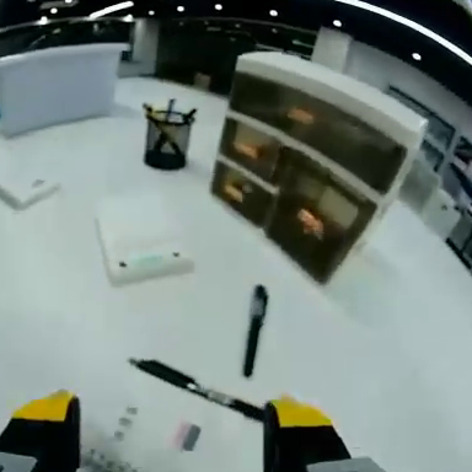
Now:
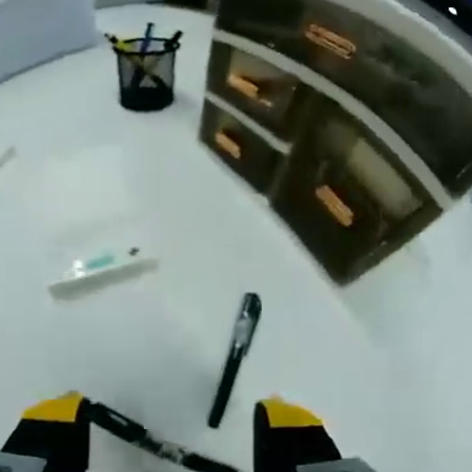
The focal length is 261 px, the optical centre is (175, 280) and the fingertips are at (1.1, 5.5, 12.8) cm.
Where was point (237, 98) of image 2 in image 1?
[241, 159]
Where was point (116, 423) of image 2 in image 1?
[171, 372]
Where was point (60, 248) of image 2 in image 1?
[118, 250]
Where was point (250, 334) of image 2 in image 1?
[263, 311]
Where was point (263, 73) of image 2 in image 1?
[258, 140]
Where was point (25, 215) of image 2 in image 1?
[77, 231]
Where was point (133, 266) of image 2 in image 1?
[176, 264]
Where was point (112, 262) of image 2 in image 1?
[160, 260]
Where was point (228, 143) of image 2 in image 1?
[234, 191]
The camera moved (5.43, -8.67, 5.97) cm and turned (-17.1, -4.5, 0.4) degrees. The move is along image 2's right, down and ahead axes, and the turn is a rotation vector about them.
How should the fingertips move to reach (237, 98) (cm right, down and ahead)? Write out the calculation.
Match in image 1: (241, 159)
Lens distortion: too large to triangulate
Depth ≈ 18.3 cm
Right of the camera ≈ 5.4 cm
Down from the camera ≈ -15.9 cm
From the fingertips = (right, down, depth) - fingertips = (5.4, -15.9, 18.3) - (1.1, 5.5, 12.8) = (4.3, -21.4, 5.5) cm
Between the fingers? no
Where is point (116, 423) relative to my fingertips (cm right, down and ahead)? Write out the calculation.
Match in image 1: (171, 372)
Lens distortion: too large to triangulate
Depth ≈ 15.9 cm
Right of the camera ≈ -4.1 cm
Down from the camera ≈ 10.0 cm
From the fingertips = (right, down, depth) - fingertips = (-4.1, 10.0, 15.9) - (1.1, 5.5, 12.8) = (-5.2, 4.5, 3.1) cm
Between the fingers? no
